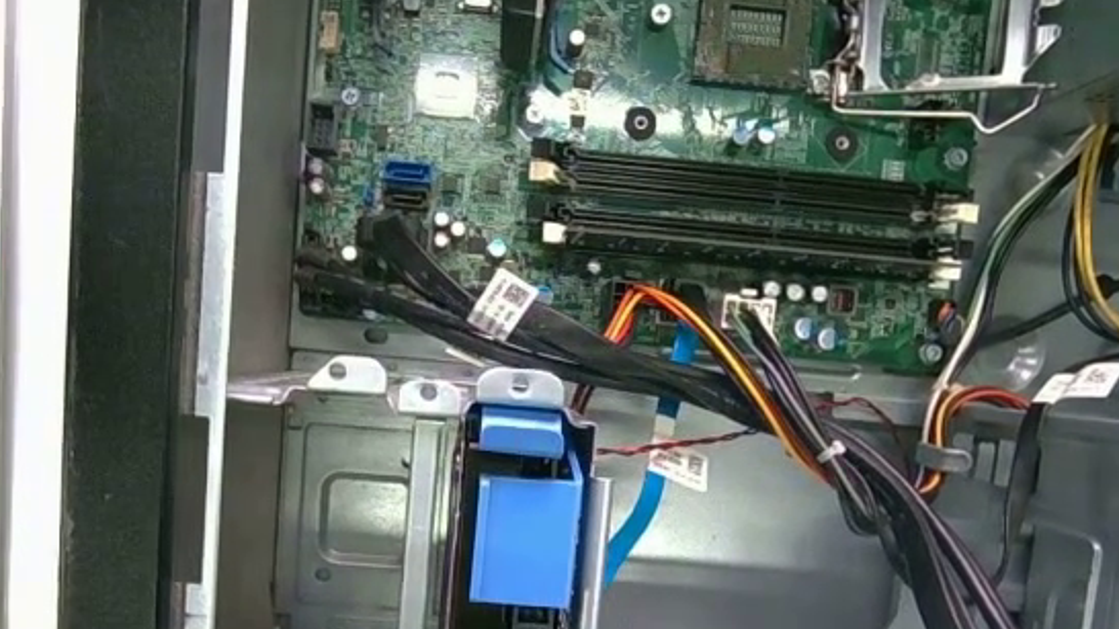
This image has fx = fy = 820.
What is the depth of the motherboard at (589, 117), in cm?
30.1
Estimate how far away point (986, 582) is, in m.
0.231
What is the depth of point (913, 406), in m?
0.314
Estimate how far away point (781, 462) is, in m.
0.328
